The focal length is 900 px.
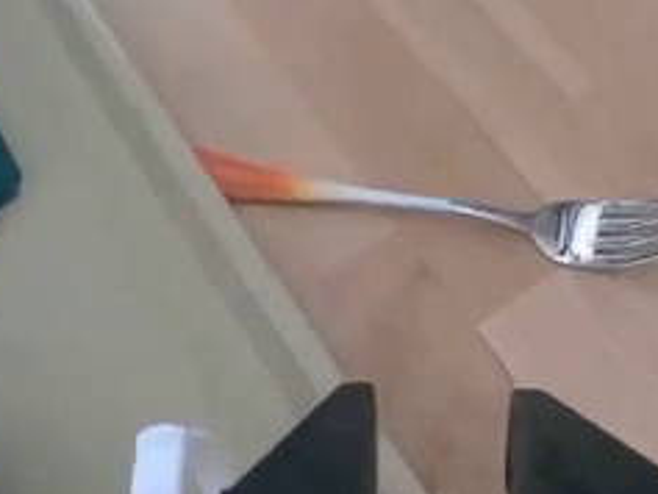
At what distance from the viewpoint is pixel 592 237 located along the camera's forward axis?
309 millimetres

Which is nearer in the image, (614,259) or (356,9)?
(614,259)

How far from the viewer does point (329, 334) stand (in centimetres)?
31.8

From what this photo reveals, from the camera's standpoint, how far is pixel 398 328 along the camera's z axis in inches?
12.32

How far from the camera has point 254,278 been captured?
319 millimetres

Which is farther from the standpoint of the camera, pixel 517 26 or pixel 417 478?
pixel 517 26

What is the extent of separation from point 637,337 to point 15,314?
0.755ft

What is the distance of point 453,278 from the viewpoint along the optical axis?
0.317 meters

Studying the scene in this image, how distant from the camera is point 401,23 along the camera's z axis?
0.375 meters

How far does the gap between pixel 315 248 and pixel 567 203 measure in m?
0.092

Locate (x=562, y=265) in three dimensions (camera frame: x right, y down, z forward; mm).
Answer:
(81, 6, 310)

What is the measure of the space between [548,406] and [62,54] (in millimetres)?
356

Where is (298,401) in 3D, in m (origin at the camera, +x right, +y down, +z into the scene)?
(-0.010, 0.052, 0.304)

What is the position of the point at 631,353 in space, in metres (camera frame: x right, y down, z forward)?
(0.099, 0.035, 0.290)

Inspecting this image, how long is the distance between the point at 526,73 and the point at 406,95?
4.7cm

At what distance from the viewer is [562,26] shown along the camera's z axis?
35.6 centimetres

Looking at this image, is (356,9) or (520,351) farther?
(356,9)

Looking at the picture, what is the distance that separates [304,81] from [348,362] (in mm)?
124

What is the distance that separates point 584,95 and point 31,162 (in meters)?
0.226

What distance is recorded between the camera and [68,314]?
345 millimetres

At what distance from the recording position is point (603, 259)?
304 mm
